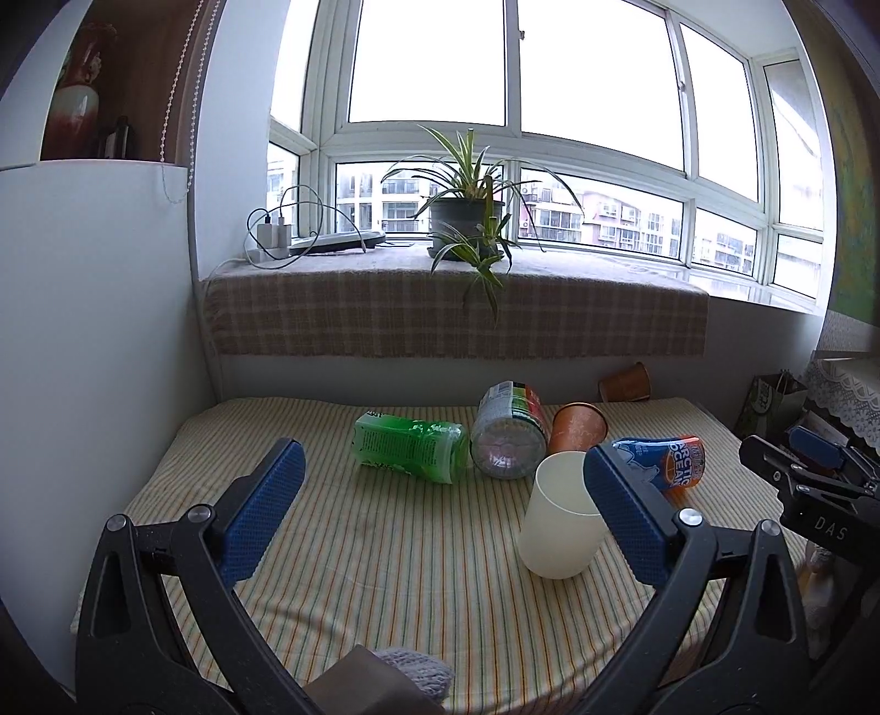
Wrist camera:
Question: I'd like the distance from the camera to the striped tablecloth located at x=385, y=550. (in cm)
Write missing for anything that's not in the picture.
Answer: I'd say 25.9 centimetres.

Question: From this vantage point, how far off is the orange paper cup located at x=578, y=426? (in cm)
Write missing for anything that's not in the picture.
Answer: I'd estimate 34.7 centimetres.

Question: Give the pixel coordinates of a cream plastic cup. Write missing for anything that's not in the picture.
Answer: x=559, y=520

